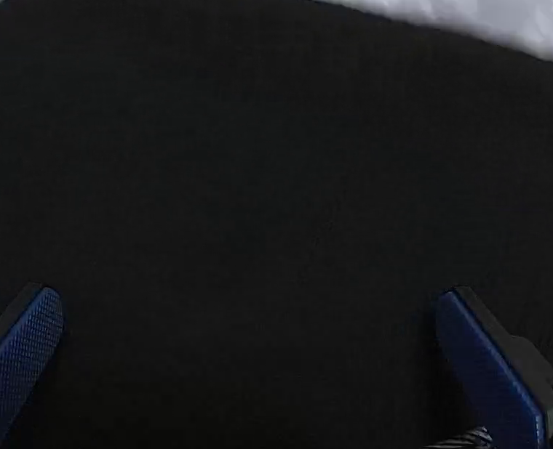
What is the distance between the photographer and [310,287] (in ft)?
0.446

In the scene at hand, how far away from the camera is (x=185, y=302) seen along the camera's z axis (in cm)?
12.9

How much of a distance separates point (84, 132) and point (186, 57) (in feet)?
0.136

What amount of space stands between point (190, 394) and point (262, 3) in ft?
0.437

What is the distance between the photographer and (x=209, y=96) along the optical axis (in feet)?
0.444

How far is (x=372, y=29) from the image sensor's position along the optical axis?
15.2 cm

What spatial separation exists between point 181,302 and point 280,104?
0.223ft

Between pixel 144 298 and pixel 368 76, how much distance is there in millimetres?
102

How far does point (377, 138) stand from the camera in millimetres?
141

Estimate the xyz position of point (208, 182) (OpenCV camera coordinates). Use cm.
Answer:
(-2.0, -1.2, 13.2)

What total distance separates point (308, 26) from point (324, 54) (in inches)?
0.51

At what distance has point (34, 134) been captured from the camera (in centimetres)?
12.3

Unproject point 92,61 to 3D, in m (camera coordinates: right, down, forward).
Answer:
(-0.061, -0.053, 0.132)

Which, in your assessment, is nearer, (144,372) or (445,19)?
(144,372)

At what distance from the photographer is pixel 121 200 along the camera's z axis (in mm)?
125

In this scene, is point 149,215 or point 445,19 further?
point 445,19

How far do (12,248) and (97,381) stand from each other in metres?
0.046

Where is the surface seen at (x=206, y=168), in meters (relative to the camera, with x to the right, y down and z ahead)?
(-0.021, -0.016, 0.131)

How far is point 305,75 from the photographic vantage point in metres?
0.142

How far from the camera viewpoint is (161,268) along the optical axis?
0.420 feet

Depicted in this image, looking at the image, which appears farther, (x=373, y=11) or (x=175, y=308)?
(x=373, y=11)
